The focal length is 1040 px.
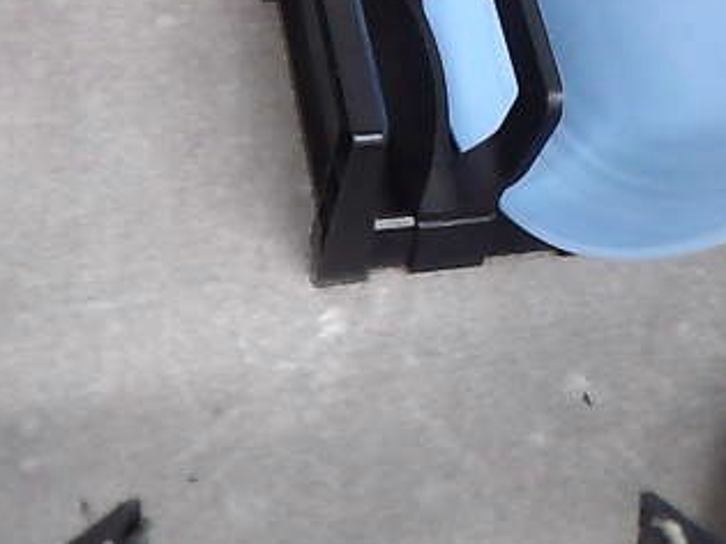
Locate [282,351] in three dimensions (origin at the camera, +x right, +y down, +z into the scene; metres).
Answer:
(-0.024, 0.024, 0.310)

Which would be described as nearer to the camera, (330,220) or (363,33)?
(363,33)

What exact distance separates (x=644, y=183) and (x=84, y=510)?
0.577 feet

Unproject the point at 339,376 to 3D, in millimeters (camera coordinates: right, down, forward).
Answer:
(-7, 31, 309)

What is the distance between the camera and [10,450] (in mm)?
285

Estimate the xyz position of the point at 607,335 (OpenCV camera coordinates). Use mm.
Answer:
(77, 20, 328)

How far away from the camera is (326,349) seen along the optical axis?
1.023 feet

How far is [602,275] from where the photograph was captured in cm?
33.8

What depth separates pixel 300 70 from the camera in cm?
33.7

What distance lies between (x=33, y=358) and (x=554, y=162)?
0.530 ft

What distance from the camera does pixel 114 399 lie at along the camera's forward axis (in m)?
0.296

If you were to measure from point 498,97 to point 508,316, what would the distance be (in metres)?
0.068

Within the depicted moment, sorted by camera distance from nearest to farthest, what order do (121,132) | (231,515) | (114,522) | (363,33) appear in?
(114,522), (363,33), (231,515), (121,132)

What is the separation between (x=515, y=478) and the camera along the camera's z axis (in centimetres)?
30.3

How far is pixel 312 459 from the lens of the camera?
297 mm

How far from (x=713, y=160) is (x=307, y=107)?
0.126 meters

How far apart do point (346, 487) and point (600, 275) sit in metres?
0.110

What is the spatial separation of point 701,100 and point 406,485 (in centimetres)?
13.5

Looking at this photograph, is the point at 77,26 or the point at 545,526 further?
the point at 77,26

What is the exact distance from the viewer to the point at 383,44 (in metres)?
0.335

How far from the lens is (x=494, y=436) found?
0.308 metres

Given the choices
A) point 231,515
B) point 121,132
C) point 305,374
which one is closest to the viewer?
point 231,515

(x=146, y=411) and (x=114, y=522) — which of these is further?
(x=146, y=411)
